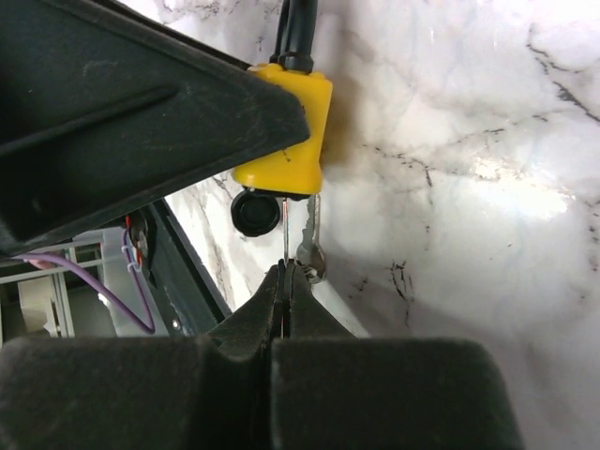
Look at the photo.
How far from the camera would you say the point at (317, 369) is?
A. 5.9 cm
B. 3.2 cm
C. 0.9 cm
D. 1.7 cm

B

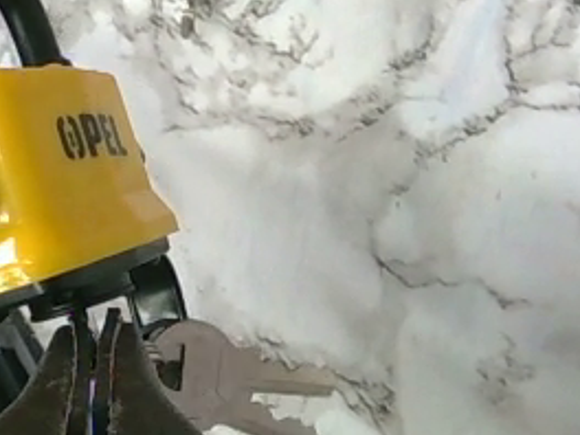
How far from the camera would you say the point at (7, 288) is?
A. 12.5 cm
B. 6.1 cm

A

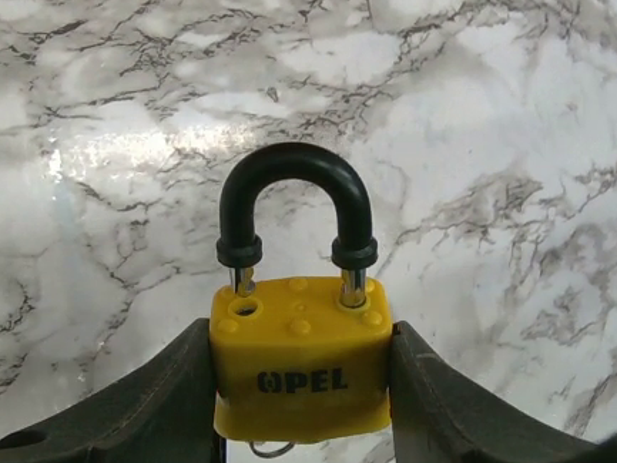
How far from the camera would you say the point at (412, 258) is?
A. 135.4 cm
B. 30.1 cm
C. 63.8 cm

B

